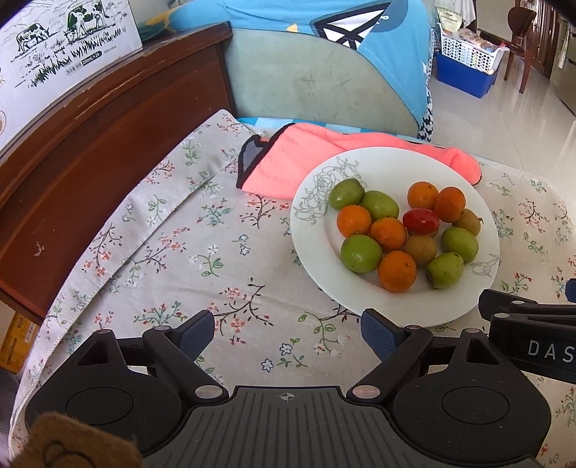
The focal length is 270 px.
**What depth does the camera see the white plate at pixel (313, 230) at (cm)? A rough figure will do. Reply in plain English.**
The distance between the lens and the white plate at pixel (313, 230) is 23 cm.

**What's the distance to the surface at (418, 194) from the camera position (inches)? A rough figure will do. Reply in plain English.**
The surface at (418, 194) lies at roughly 9 in from the camera.

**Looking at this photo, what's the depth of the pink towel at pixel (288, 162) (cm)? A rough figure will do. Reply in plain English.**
Measured from the camera, the pink towel at pixel (288, 162) is 29 cm away.

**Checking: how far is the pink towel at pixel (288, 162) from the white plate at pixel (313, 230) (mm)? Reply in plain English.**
Between the pink towel at pixel (288, 162) and the white plate at pixel (313, 230), the distance is 98 mm.

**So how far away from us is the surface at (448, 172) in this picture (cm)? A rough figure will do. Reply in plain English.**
The distance from the camera to the surface at (448, 172) is 25 cm.

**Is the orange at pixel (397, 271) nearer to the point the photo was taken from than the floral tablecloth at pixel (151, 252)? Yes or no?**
yes

